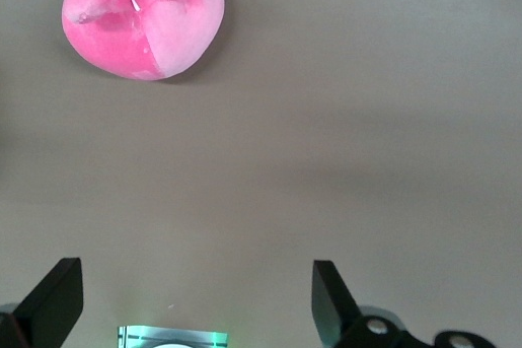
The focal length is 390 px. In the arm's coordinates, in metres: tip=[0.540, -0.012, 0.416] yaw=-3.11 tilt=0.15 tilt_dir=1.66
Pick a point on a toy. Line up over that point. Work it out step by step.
Toy: at (145, 3)
Where the gripper would land: (214, 91)
Error right in the picture: about -0.064 m
Error up in the picture: about 0.117 m
Picture right, in the arm's axes = (cos(yaw), sin(yaw)) = (cos(-3.11), sin(-3.11)) = (-1.000, -0.032)
Picture up, in the arm's axes = (-sin(yaw), cos(yaw)) = (0.032, -1.000)
Move = error right * picture right + error up * picture up = -0.064 * (-1.000, -0.032) + 0.117 * (0.032, -1.000) = (0.068, -0.115) m
Goal = tip + move = (0.540, -0.012) + (0.068, -0.115) = (0.608, -0.127) m
Length of the move = sqrt(0.068^2 + (-0.115)^2) = 0.134 m
Already lined up (within 0.02 m)? 0.134 >= 0.02, so no
